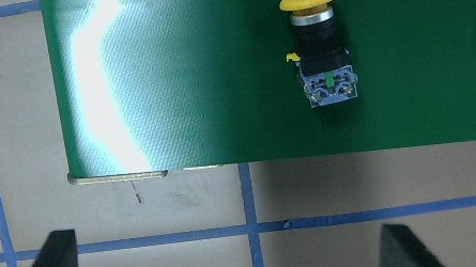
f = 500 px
Q: Hey, is the yellow button at pixel [303, 0] within 30 centimetres of your fingertips right now?
A: Yep
